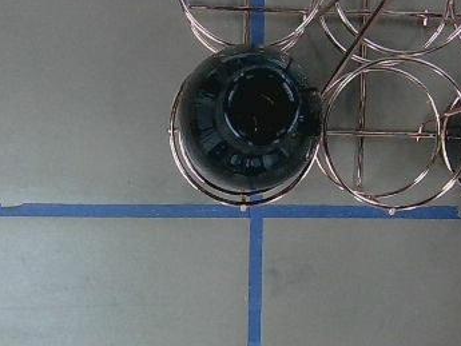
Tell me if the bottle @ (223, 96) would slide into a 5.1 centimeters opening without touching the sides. No.
